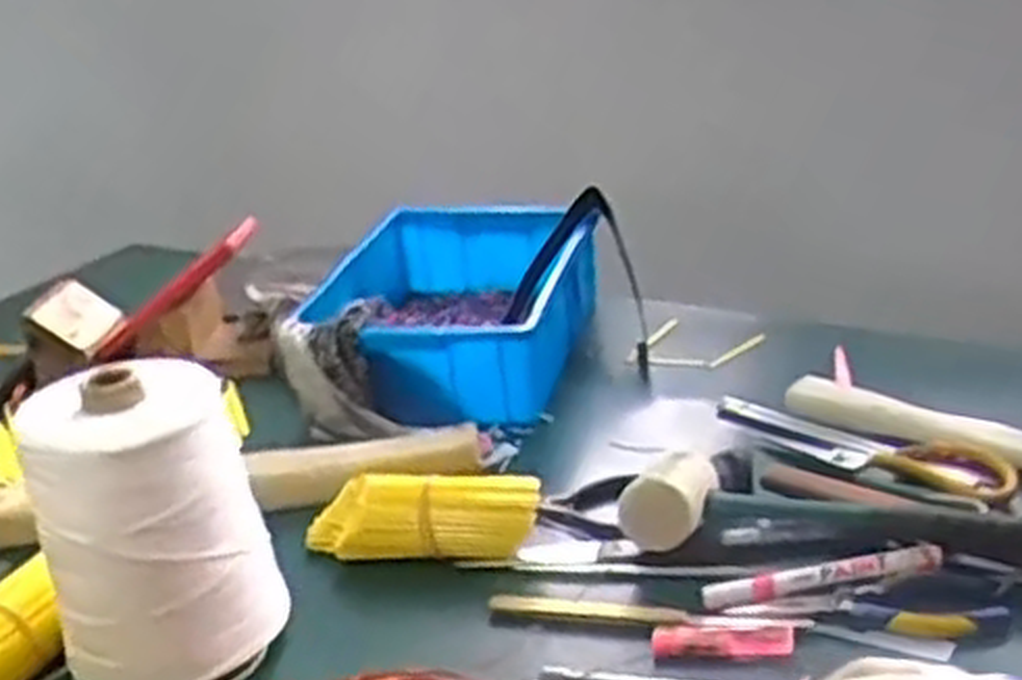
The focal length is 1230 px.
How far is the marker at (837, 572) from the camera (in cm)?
71.3
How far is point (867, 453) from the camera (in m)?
0.86
